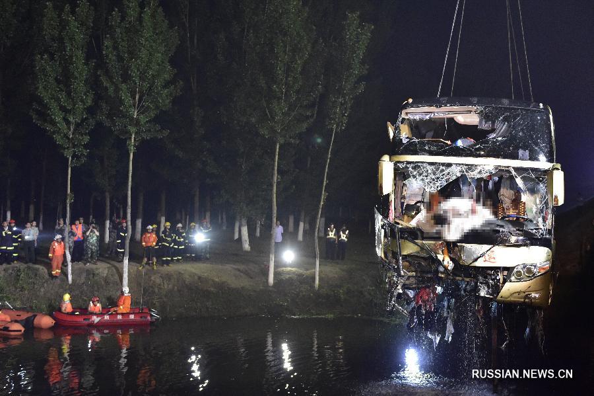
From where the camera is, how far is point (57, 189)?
1689 inches

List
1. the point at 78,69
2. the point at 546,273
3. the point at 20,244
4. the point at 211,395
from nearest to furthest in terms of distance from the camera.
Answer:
the point at 546,273, the point at 211,395, the point at 78,69, the point at 20,244

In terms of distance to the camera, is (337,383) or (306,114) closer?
(337,383)

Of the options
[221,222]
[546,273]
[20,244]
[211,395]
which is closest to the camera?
[546,273]

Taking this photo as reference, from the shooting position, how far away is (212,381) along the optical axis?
14.1 m

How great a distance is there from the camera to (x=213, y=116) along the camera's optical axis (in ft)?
107

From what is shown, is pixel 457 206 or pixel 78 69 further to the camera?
pixel 78 69

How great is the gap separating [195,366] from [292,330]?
225 inches

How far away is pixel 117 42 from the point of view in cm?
2223

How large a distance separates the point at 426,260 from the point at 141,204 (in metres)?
28.2

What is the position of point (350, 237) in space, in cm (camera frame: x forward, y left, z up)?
(4453, -411, -301)

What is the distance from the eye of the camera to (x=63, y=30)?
22125 mm

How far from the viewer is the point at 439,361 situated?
15648 mm

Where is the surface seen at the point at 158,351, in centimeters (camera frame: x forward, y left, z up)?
(1698, 410, -452)

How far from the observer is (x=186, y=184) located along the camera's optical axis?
135 feet

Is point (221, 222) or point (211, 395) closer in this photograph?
point (211, 395)

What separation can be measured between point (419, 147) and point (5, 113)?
2559 cm

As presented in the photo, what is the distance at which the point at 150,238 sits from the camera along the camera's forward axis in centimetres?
2355

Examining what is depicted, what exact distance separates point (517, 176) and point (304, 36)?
46.0 ft

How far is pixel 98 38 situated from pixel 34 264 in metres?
13.6

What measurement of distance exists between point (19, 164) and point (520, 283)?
4214cm

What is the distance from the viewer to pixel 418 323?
46.9 ft

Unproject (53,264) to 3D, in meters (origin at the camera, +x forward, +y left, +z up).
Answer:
(21.67, 9.18, -2.51)
